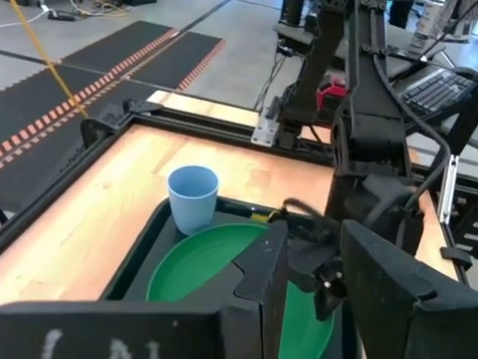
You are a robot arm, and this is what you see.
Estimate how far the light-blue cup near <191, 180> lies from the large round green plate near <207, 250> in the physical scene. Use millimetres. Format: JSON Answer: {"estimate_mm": 116}
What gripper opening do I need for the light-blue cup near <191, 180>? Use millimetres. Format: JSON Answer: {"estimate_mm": 67}
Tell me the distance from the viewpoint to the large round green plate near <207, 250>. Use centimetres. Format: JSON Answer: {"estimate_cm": 51.6}
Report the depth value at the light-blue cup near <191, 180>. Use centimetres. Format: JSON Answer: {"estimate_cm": 52.6}
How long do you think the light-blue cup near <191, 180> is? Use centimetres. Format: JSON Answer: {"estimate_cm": 11.1}
